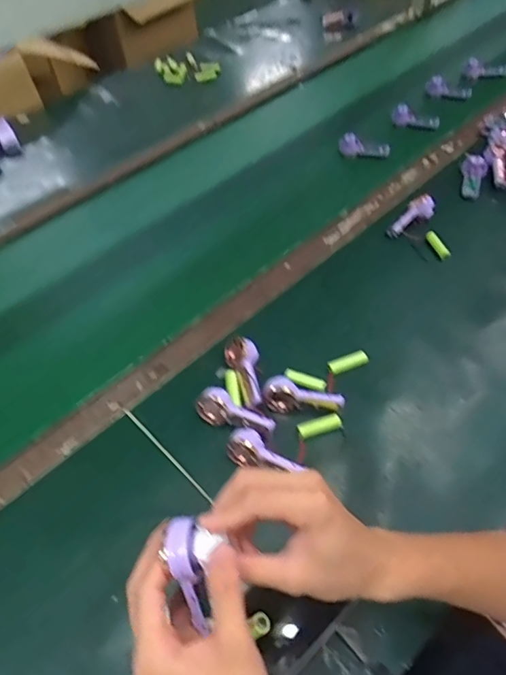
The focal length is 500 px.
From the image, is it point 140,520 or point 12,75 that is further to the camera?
point 12,75

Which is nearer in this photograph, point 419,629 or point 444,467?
point 419,629

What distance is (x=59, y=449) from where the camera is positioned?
1.940 ft

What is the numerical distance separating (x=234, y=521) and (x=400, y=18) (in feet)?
4.739

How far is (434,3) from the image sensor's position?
1.347 metres

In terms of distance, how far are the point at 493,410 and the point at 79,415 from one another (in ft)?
1.646

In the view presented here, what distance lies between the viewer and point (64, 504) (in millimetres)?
554

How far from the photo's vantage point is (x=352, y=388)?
0.613m

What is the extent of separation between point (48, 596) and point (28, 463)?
15.2 cm

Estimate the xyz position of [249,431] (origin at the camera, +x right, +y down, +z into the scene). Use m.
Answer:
(-0.003, 0.106, 0.560)

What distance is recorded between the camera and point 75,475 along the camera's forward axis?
57.4cm

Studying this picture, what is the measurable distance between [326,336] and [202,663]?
44.6cm

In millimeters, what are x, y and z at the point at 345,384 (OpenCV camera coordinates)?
(114, 59, 616)

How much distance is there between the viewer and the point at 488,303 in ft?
2.245

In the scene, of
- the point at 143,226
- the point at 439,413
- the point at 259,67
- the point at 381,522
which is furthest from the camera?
the point at 259,67

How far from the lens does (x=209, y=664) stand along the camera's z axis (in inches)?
11.44

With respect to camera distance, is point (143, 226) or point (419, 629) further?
point (143, 226)

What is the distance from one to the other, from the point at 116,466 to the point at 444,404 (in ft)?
1.297

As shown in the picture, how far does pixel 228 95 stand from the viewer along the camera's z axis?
47.39 inches

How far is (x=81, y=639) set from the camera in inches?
18.59

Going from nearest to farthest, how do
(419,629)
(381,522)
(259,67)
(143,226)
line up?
1. (419,629)
2. (381,522)
3. (143,226)
4. (259,67)

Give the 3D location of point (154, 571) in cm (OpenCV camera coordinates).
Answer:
(-6.5, 15.4, 32.6)

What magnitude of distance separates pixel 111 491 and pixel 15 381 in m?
0.309
